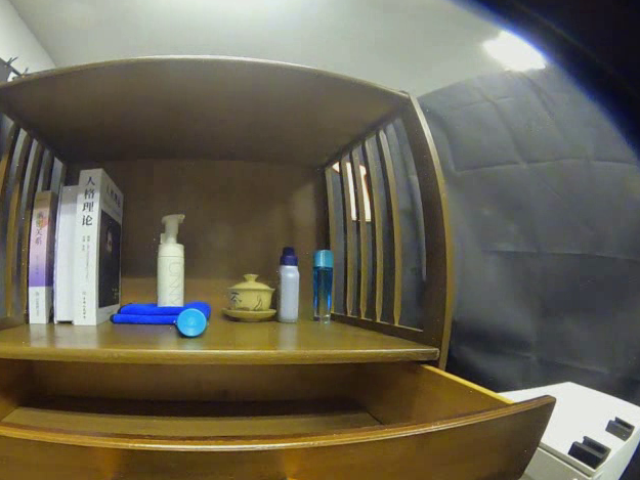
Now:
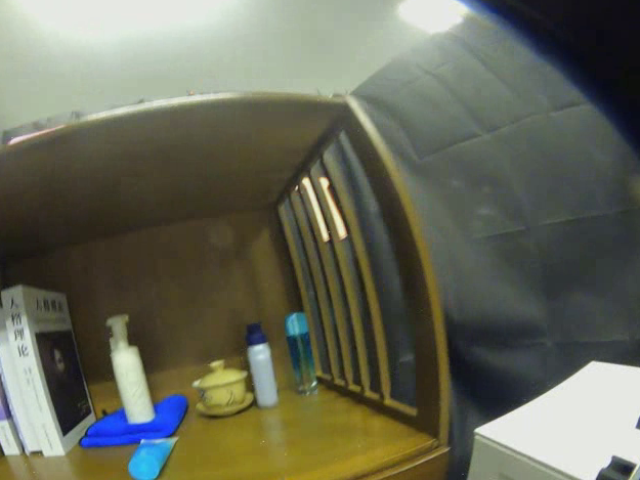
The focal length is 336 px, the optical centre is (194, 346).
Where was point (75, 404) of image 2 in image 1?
[110, 288]
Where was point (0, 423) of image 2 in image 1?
[37, 289]
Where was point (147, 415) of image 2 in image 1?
[179, 303]
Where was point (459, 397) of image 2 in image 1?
hidden
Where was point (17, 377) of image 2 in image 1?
[72, 244]
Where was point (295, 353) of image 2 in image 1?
[317, 285]
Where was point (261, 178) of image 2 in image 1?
[319, 140]
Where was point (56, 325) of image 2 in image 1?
[113, 215]
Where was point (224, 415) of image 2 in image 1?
[248, 319]
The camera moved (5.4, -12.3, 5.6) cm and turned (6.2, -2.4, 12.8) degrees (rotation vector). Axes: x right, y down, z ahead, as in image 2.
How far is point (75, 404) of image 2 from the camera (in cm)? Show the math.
In image 1: (110, 288)
Lens distortion: too large to triangulate
Depth by eye: about 49.4 cm
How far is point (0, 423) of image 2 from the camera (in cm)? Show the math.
In image 1: (37, 289)
Lens distortion: too large to triangulate
Depth by eye: about 42.2 cm
